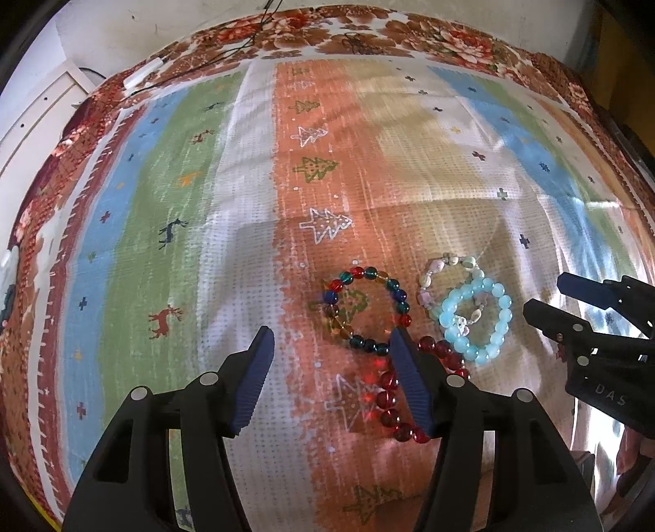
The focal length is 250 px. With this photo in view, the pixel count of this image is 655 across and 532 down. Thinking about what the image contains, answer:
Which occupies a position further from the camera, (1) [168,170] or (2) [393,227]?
(1) [168,170]

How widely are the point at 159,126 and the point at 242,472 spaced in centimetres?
46.9

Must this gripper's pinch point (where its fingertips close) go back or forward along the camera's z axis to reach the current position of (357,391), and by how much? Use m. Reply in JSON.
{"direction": "forward", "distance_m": 0.019}

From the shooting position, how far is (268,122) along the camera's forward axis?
271mm

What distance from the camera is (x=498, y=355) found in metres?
0.15

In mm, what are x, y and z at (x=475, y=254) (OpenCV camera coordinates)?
(122, -14, 189)

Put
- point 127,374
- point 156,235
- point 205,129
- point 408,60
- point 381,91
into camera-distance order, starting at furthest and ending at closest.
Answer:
1. point 408,60
2. point 381,91
3. point 205,129
4. point 156,235
5. point 127,374

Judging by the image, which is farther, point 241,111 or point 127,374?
point 241,111

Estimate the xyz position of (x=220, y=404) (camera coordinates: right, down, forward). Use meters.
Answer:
(-0.033, 0.040, 0.062)

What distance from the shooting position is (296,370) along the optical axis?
0.15 meters

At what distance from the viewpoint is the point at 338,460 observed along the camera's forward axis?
0.13m

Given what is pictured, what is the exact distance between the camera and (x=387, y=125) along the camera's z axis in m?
0.26

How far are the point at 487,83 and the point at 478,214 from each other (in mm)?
476

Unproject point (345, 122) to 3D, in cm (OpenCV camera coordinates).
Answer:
(1.7, -17.9, 26.7)

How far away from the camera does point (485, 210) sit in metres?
0.21

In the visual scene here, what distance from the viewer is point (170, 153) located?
10.03 inches

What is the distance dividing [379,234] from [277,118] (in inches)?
8.29

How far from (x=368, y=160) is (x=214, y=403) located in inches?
9.51

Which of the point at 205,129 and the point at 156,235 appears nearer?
the point at 156,235

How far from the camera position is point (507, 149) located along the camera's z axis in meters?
0.26

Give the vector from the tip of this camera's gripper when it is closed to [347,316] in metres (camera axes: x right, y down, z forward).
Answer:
(0.011, -0.003, 0.042)

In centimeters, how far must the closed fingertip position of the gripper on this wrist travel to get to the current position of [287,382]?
5.1

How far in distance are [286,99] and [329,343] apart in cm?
32.5

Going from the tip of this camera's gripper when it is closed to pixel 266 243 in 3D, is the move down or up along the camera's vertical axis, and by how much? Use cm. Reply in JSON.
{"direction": "up", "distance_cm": 5.6}

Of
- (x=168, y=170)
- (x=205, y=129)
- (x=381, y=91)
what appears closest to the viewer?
(x=168, y=170)

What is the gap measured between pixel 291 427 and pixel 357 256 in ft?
0.43

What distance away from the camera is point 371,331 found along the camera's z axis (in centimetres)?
16.8
